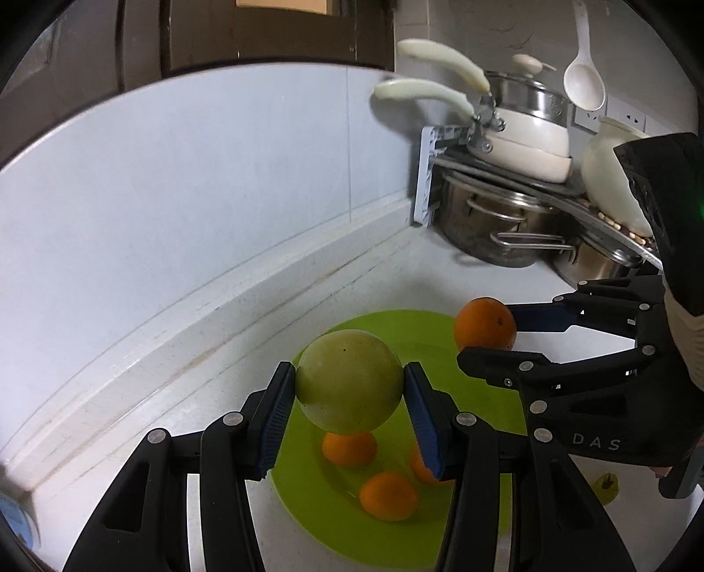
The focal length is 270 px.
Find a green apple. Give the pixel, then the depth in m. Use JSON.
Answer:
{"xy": [350, 381], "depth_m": 0.100}

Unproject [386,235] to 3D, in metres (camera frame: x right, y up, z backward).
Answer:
(0.055, 0.094, -0.395)

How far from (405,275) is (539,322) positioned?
0.21m

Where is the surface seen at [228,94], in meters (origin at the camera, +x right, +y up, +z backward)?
(-0.097, 0.164, -0.155)

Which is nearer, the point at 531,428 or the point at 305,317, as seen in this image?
the point at 531,428

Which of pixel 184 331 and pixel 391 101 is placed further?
pixel 391 101

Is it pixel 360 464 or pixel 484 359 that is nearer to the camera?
pixel 484 359

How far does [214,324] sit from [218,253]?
68 mm

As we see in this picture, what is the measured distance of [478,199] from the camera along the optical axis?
1.011 feet

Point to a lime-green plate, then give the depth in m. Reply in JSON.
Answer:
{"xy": [308, 506], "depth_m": 0.134}

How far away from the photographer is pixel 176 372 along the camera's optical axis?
0.727 ft

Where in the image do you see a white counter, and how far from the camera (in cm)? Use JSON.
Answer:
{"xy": [374, 273], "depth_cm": 34.0}

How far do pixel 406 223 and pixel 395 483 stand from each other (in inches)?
14.83

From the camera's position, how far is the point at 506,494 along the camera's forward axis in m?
0.13

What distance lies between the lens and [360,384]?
0.10 meters

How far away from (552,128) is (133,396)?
571 mm

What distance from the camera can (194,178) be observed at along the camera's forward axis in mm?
176

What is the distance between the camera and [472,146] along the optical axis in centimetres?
31.6

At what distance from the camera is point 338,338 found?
0.368ft

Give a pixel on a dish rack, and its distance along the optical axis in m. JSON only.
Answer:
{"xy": [506, 176], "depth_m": 0.275}

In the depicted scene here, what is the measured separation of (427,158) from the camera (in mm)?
336
